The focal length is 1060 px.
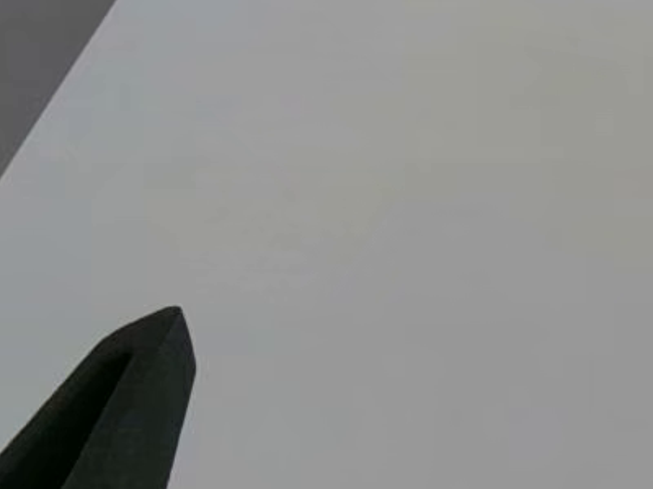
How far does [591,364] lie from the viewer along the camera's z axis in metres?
0.357

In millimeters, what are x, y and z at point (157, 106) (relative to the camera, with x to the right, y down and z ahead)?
(-72, -60, 507)

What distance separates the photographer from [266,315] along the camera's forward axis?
0.395m

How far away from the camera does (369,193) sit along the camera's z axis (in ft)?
1.455

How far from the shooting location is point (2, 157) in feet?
3.004

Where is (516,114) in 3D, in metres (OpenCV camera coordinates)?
(0.086, -0.058, 0.477)

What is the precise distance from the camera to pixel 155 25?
56.4 cm

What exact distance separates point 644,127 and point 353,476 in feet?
0.726

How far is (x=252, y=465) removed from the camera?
34.3 centimetres

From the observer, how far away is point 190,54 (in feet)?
1.770

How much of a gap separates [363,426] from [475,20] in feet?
0.875

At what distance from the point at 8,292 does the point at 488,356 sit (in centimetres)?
18.1

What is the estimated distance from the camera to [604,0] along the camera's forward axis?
0.546 meters

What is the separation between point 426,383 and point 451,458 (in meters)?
0.034

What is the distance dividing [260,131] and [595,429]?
219 millimetres

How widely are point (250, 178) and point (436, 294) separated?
106 millimetres

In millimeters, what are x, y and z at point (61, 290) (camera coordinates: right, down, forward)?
(-96, 19, 418)

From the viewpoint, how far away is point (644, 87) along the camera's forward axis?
1.587 ft
